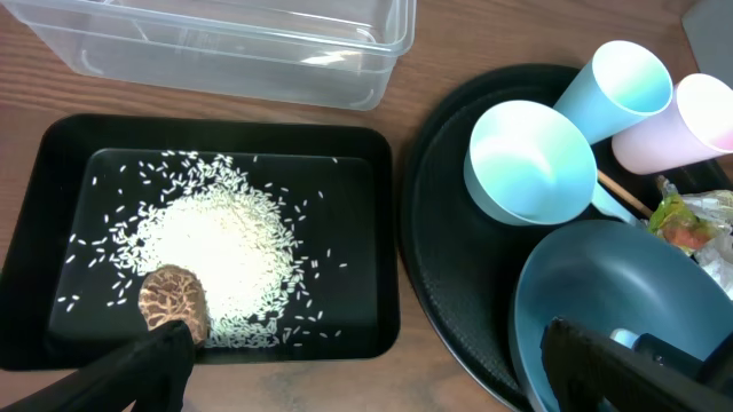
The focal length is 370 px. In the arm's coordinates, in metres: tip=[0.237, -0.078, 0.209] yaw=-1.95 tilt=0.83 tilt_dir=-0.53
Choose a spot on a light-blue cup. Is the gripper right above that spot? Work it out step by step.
Light-blue cup: pixel (637, 87)
Where the gripper would land: (322, 342)
Error right in the image: about 0.277 m
Error up in the image: about 0.224 m
Image right, in the arm's axes = (cos(yaw), sin(yaw)) = (cos(-1.95), sin(-1.95)) = (-0.370, -0.929)
Image up, in the arm's axes = (-sin(yaw), cos(yaw)) = (0.929, -0.370)
Move = error right * image right + error up * image up = 0.277 * (-0.370, -0.929) + 0.224 * (0.929, -0.370) = (0.106, -0.340) m
Target = tip + move = (0.237, -0.078) + (0.106, -0.340) = (0.343, -0.418) m
Length of the move = sqrt(0.106^2 + (-0.340)^2) = 0.356 m
Lined up (within 0.02 m)? 0.356 >= 0.02, so no
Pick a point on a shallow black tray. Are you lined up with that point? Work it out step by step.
Shallow black tray: pixel (464, 251)
Where the gripper would land: (322, 342)
Error right in the image: about 0.123 m
Error up in the image: about 0.078 m
Image right, in the arm's axes = (cos(yaw), sin(yaw)) = (cos(-1.95), sin(-1.95)) = (-0.370, -0.929)
Image up, in the arm's axes = (-sin(yaw), cos(yaw)) = (0.929, -0.370)
Move = error right * image right + error up * image up = 0.123 * (-0.370, -0.929) + 0.078 * (0.929, -0.370) = (0.027, -0.143) m
Target = tip + move = (0.237, -0.078) + (0.027, -0.143) = (0.264, -0.221) m
Length of the move = sqrt(0.027^2 + (-0.143)^2) = 0.146 m
Lined up (within 0.02 m)? 0.146 >= 0.02, so no
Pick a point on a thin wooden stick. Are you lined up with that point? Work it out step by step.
Thin wooden stick: pixel (607, 181)
Where the gripper would land: (322, 342)
Error right in the image: about 0.279 m
Error up in the image: about 0.155 m
Image right, in the arm's axes = (cos(yaw), sin(yaw)) = (cos(-1.95), sin(-1.95)) = (-0.370, -0.929)
Image up, in the arm's axes = (-sin(yaw), cos(yaw)) = (0.929, -0.370)
Move = error right * image right + error up * image up = 0.279 * (-0.370, -0.929) + 0.155 * (0.929, -0.370) = (0.041, -0.317) m
Target = tip + move = (0.237, -0.078) + (0.041, -0.317) = (0.278, -0.395) m
Length of the move = sqrt(0.041^2 + (-0.317)^2) = 0.320 m
Lined up (within 0.02 m)? 0.320 >= 0.02, so no
